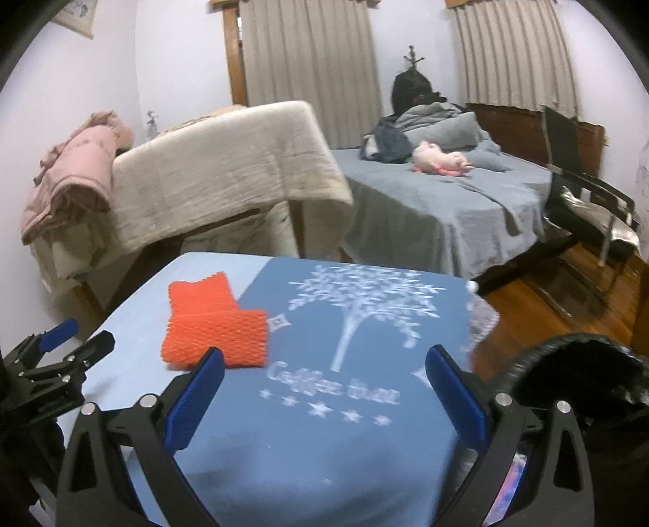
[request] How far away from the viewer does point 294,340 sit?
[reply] Roughly 0.28 m.
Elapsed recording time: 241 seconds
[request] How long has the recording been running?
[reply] 241 seconds
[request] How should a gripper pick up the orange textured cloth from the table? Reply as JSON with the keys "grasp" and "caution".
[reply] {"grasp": "pinch a raised fold of the cloth from above and lift slowly", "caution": "avoid catching the table covering underneath"}
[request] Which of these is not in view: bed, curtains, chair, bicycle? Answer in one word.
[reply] Bicycle
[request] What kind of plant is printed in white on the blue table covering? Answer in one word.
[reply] Tree
